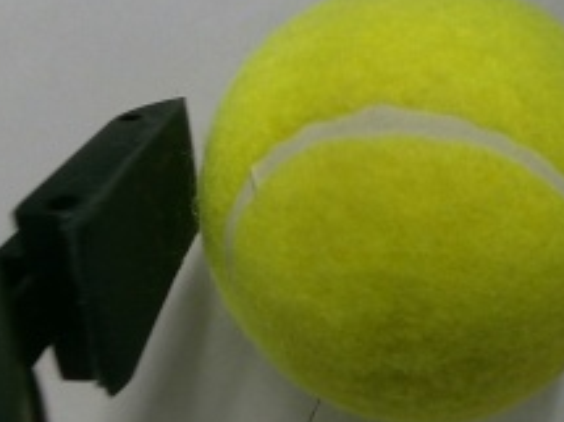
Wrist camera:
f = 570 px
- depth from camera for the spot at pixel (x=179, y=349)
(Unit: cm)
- 11.2 centimeters.
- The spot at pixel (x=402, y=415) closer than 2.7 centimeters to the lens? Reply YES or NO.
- NO.
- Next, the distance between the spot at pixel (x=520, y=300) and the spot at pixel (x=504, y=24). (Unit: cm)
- 3.1 centimeters.
